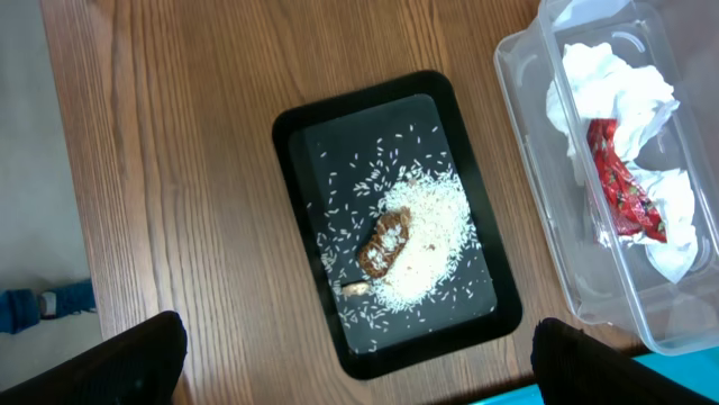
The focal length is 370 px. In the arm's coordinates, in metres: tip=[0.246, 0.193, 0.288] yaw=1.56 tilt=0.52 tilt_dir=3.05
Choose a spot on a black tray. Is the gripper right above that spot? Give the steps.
Black tray: pixel (470, 314)
Spot straight below the gripper: (346, 252)
Error right in the picture ≈ 0.134 m
Error up in the picture ≈ -0.065 m
Picture right, in the arm's axes = (cos(yaw), sin(yaw)) = (cos(1.56), sin(1.56)) = (0.011, 1.000)
Picture up, in the arm's axes = (-sin(yaw), cos(yaw)) = (-1.000, 0.011)
Move = error right * picture right + error up * picture up = 0.134 * (0.011, 1.000) + (-0.065) * (-1.000, 0.011) = (0.066, 0.133) m
Goal = tip + move = (0.246, 0.193) + (0.066, 0.133) = (0.312, 0.326) m
Distance to move = sqrt(0.066^2 + 0.133^2) = 0.148 m
Lined up (within 0.02 m)? 0.148 >= 0.02, so no
